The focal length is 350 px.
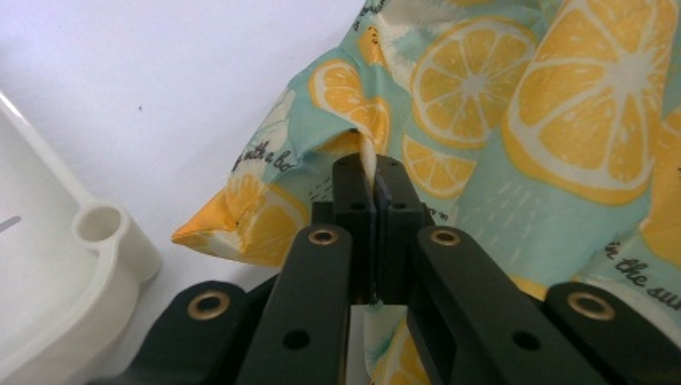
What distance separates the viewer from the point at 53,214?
0.478ft

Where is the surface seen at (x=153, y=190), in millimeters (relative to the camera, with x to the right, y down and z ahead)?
(-86, -1, 160)

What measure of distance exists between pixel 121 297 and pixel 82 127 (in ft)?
0.344

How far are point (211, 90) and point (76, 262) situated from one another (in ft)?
0.355

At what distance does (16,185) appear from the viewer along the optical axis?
150 millimetres

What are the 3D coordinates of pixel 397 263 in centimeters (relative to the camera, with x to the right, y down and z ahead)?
(1.4, 1.8, 8.6)

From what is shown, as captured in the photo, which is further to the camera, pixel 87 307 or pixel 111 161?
pixel 111 161

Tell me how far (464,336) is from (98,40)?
0.249 m

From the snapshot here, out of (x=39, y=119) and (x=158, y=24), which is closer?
(x=39, y=119)

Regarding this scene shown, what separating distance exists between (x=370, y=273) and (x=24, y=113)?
7.65 inches

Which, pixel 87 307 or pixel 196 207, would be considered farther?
pixel 196 207

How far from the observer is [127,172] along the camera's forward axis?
0.535 feet

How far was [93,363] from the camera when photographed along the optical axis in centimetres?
12.3

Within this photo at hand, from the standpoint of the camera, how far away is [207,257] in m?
0.148

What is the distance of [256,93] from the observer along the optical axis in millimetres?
199

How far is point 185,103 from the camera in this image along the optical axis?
0.189 meters

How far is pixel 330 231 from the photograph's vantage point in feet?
0.262

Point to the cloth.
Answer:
[482, 103]
